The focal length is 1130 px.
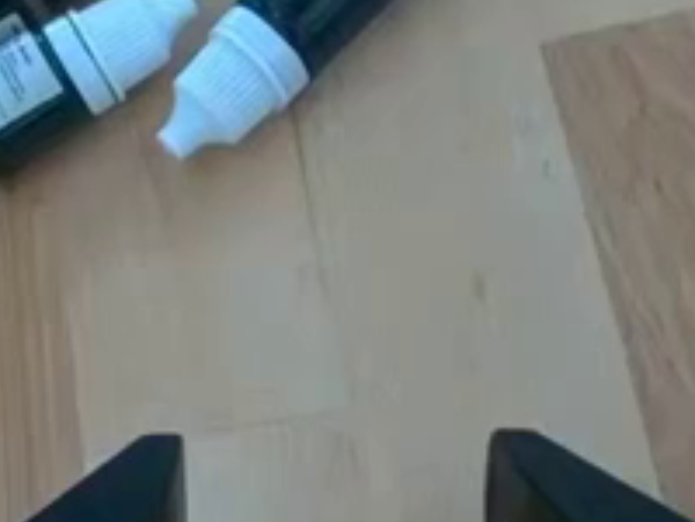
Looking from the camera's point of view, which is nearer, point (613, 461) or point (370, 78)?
point (613, 461)

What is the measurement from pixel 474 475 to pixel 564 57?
73 mm

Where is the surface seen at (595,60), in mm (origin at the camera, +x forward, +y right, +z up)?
(196, 41, 34)

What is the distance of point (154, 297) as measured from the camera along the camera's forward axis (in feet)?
0.618

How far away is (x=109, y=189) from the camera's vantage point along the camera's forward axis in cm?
19.5

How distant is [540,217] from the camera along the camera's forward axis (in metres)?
0.187

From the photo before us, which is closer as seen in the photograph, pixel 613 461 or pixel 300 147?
pixel 613 461

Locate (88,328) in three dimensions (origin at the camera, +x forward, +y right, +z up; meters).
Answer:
(0.187, -0.044, -0.011)

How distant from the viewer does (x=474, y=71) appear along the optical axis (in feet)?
0.647

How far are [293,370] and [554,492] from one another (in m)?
0.094

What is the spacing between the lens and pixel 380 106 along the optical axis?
0.644 feet

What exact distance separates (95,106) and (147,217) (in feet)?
0.069

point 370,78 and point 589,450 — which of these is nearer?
point 589,450

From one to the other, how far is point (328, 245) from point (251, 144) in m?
0.023

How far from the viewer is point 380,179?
0.192 meters

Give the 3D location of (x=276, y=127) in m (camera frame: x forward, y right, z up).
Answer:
(0.197, -0.013, 0.023)

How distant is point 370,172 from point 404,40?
2.6 cm

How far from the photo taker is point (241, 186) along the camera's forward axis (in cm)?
19.4

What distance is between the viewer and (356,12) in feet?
0.619

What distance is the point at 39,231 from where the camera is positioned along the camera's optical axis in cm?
19.4
